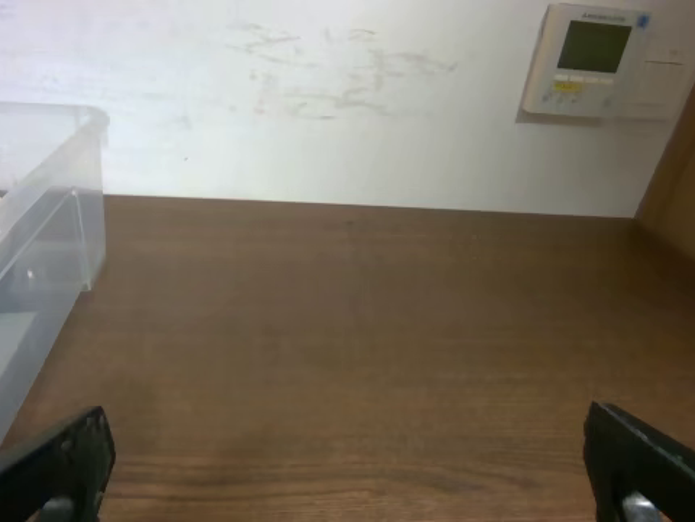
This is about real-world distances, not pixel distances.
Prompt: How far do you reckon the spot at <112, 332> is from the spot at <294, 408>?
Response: about 16.2 centimetres

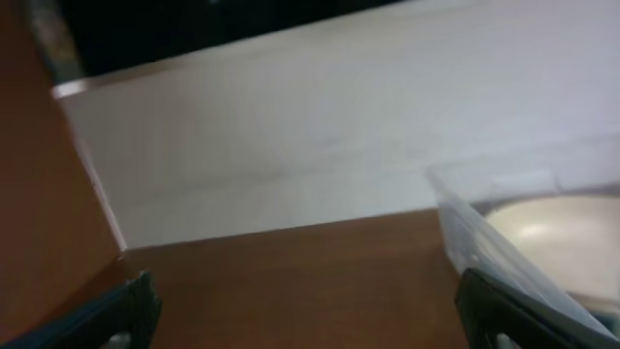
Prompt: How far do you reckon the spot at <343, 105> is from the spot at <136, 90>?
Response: about 41.4 centimetres

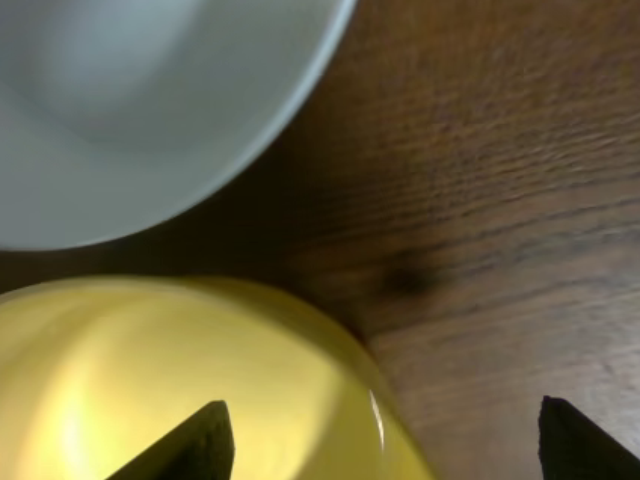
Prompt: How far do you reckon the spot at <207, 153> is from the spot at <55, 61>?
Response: about 4.5 centimetres

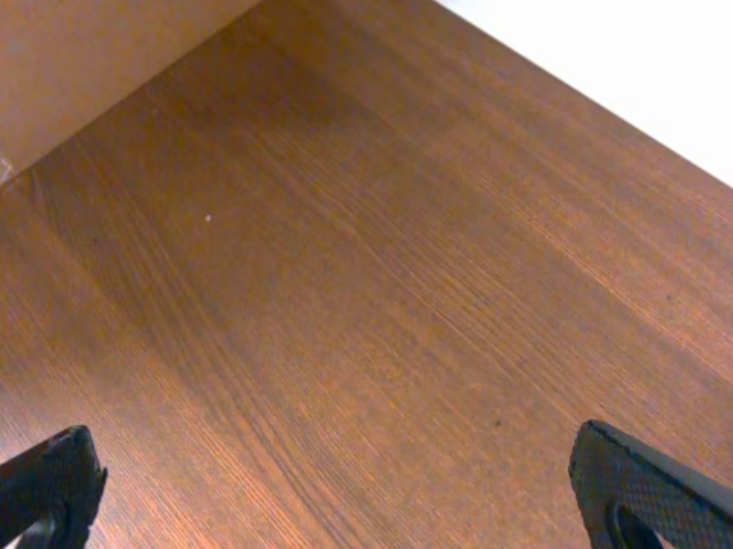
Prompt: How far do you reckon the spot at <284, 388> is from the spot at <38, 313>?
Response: about 20.9 centimetres

